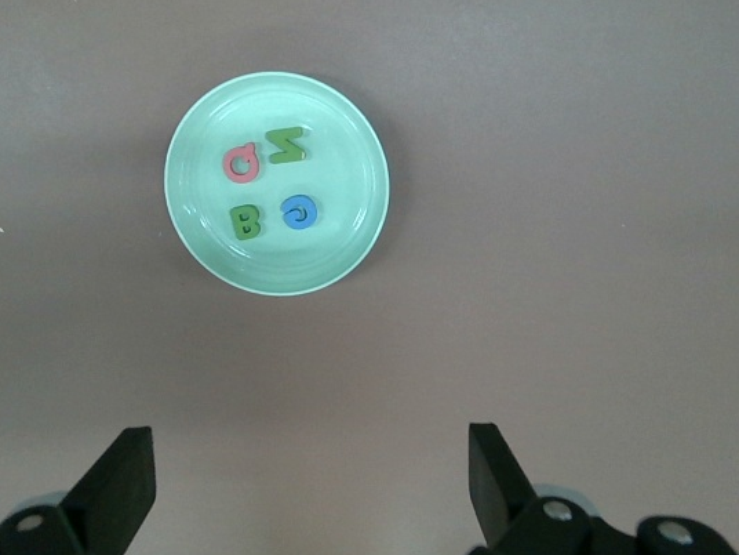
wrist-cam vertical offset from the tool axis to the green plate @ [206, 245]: 1.6 cm up
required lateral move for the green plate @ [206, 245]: left
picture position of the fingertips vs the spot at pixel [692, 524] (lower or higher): higher
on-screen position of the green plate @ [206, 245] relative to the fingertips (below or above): above
